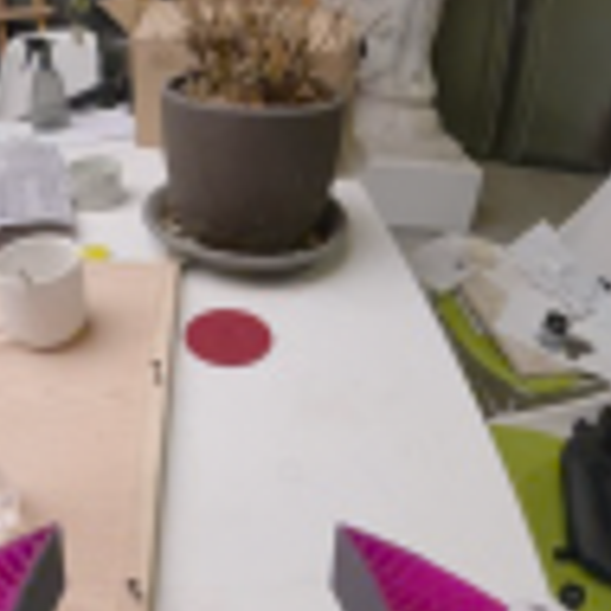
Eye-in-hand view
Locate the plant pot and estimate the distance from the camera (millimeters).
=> (254, 164), 601 mm
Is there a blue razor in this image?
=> no
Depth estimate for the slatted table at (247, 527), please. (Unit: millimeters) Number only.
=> slatted table not visible
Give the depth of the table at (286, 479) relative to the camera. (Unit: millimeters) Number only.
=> 442
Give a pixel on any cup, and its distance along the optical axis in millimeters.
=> (35, 286), 465 mm
